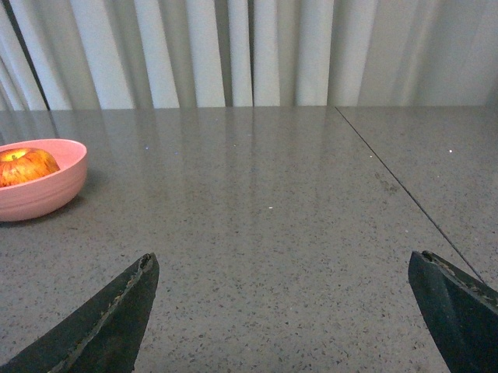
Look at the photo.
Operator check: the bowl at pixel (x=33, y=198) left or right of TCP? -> left
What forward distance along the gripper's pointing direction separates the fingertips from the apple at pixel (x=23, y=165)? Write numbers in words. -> twenty-one centimetres
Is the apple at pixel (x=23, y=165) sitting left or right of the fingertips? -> left
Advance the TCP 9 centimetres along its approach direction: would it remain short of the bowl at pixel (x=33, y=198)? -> yes
